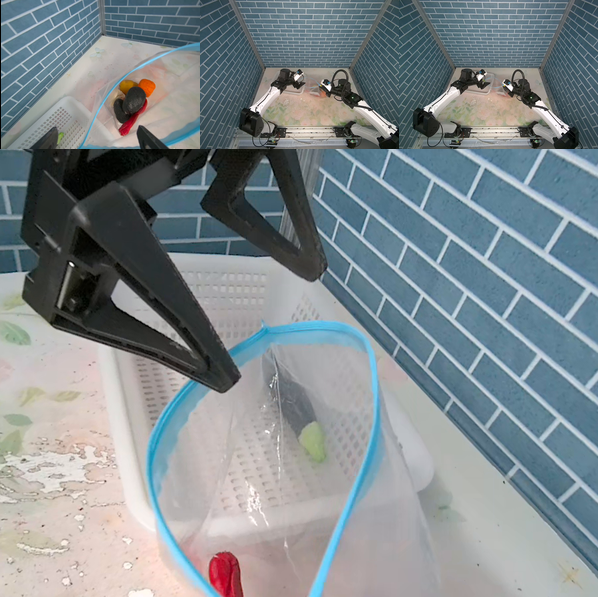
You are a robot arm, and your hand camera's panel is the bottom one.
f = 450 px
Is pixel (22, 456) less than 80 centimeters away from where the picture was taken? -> yes
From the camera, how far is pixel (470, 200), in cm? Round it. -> 60 centimeters
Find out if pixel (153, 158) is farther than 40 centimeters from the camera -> no
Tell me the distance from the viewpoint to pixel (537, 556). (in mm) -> 490 millimeters
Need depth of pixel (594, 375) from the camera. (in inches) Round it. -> 20 inches
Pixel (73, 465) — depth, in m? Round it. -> 0.42 meters
